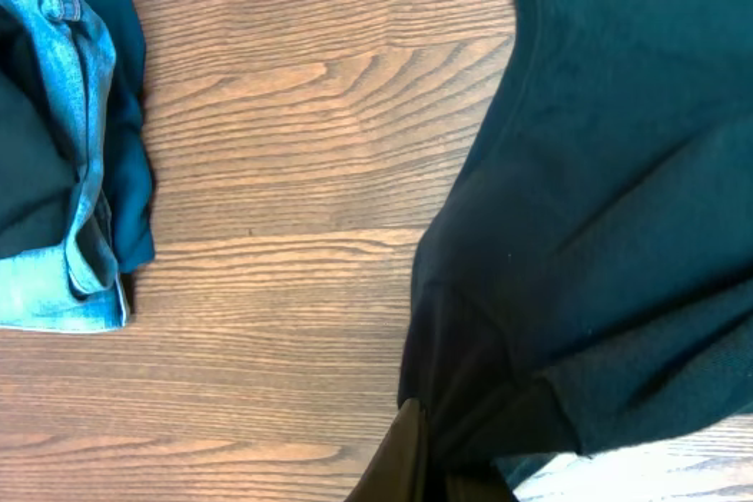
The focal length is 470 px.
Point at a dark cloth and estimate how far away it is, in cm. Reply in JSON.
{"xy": [26, 176], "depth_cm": 26.8}
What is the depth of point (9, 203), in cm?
27.4
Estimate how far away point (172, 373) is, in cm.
37.6
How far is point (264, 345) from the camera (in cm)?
35.7
